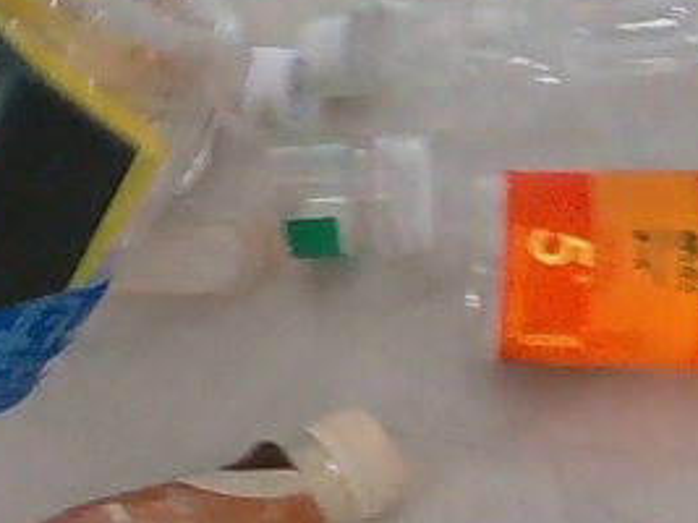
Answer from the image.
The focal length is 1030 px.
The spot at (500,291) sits 29.9 centimeters from the camera.
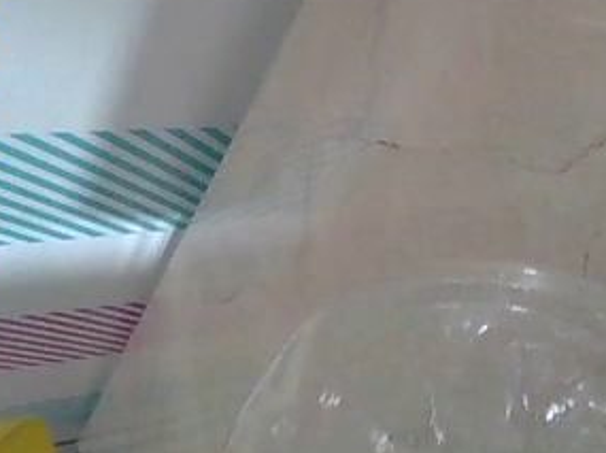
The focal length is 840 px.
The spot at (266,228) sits 27.3 centimeters from the camera.
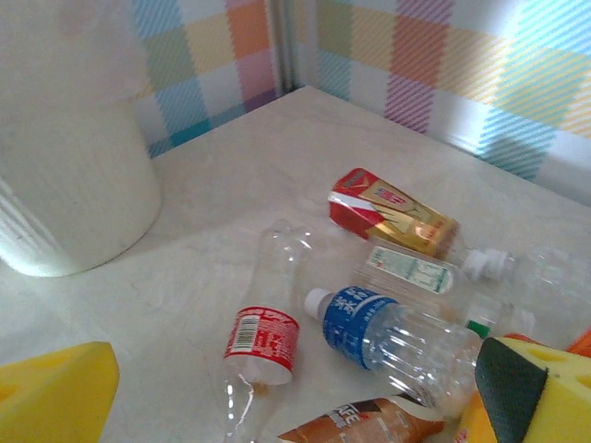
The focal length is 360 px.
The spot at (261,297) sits 35.1 centimeters from the camera.
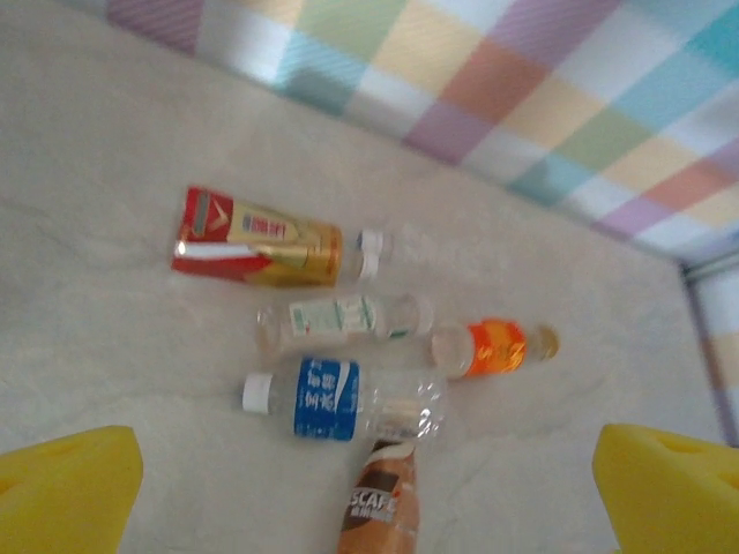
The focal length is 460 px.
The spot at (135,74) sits 44.8 centimeters from the camera.
